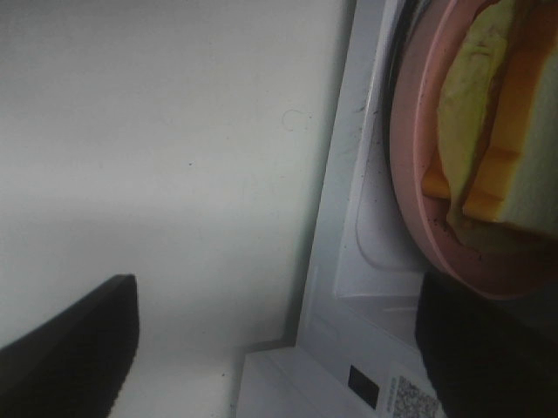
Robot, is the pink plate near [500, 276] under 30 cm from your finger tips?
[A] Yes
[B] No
[A] Yes
